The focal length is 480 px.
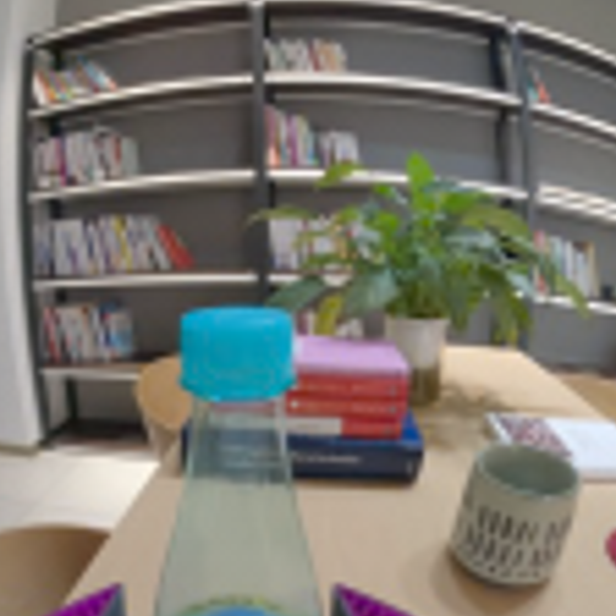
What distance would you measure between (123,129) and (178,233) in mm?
598

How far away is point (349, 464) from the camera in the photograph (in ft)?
1.542

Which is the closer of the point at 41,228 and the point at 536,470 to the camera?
the point at 536,470

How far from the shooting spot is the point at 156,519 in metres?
0.386

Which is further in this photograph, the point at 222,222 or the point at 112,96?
the point at 222,222

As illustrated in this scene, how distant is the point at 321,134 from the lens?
192.6 cm

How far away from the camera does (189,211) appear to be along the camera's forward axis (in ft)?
6.997

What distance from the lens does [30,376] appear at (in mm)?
1981

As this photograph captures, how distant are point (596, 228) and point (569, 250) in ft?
1.125

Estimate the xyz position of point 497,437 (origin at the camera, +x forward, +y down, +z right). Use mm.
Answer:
(572, 153, 251)

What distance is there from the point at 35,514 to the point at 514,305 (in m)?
1.753

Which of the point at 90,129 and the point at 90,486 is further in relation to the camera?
the point at 90,129

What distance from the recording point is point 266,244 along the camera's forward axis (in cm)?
186.0

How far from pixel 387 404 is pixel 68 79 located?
85.41 inches

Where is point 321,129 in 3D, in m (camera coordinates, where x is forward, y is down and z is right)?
(2.066, -0.811, 0.088)

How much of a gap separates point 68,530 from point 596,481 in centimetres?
60.6

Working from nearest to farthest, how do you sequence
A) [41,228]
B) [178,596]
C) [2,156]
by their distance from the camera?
[178,596], [2,156], [41,228]

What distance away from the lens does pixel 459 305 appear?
1.925 ft

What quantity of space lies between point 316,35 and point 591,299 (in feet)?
5.572

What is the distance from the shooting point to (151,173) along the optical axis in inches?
82.97

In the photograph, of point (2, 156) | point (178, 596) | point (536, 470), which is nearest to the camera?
point (178, 596)

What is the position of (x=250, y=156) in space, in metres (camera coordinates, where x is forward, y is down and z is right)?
(2.077, -0.686, -0.232)

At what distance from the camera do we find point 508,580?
29.5cm
